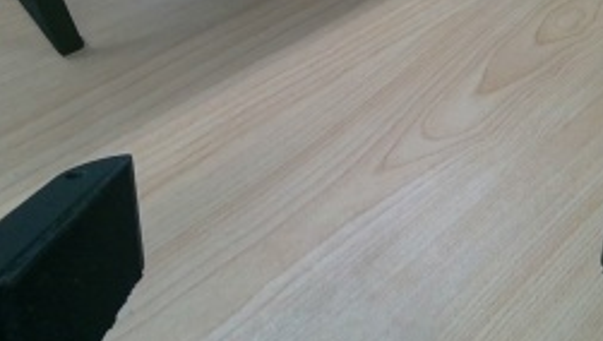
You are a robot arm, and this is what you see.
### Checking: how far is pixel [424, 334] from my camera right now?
~24.2 centimeters

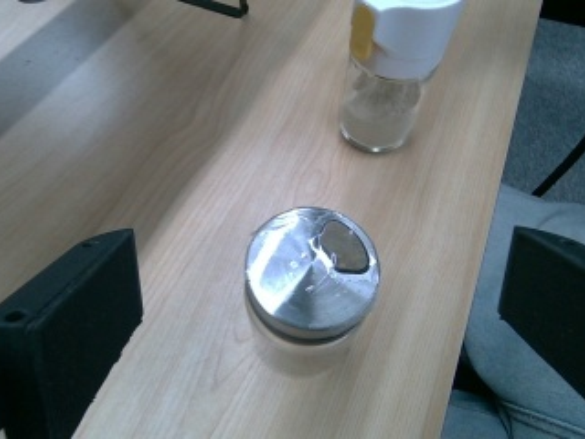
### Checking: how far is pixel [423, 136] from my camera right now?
~42.8 centimeters

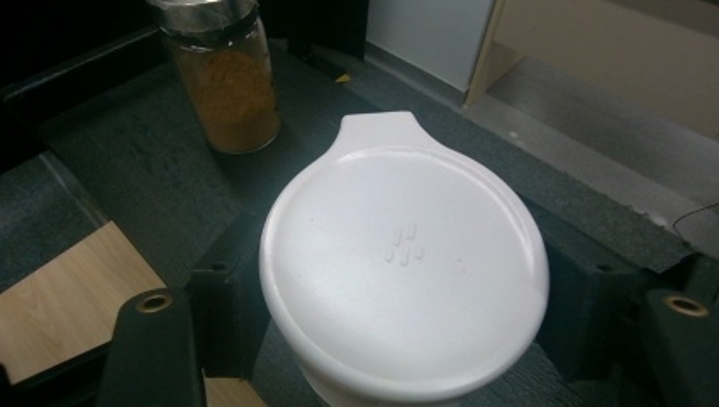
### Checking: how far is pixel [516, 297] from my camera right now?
~7.7 centimeters

